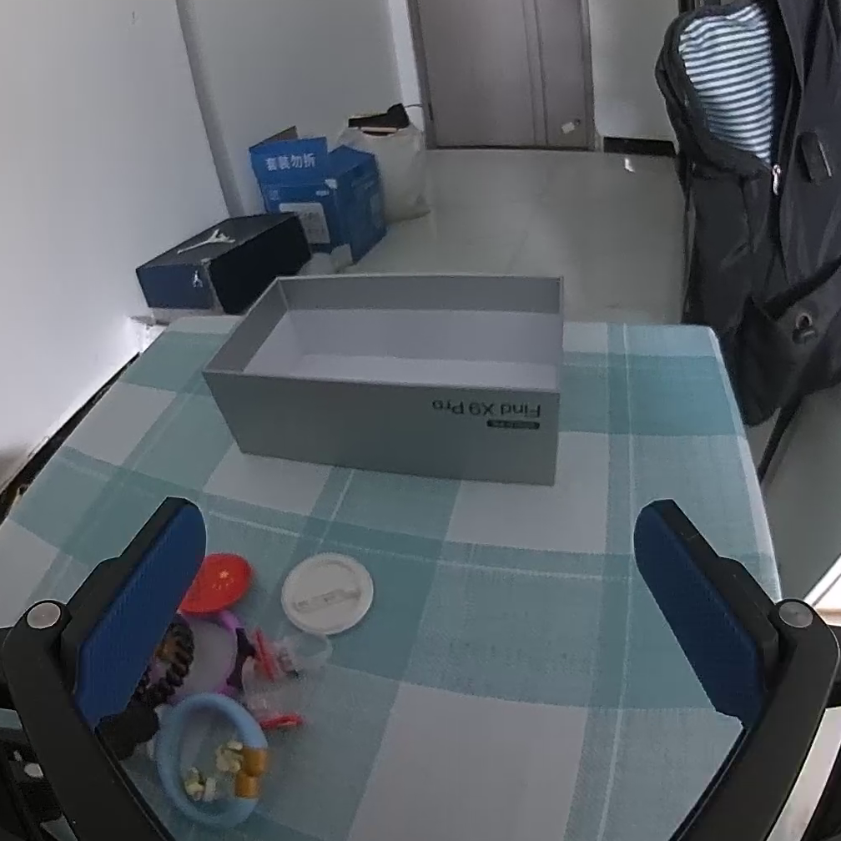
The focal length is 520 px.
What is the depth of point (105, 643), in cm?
6.0
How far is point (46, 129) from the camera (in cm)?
77.6
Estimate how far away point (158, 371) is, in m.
0.372
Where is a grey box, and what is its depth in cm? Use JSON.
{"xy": [420, 390], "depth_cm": 22.3}
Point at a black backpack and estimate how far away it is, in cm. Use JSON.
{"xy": [773, 84], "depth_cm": 31.6}
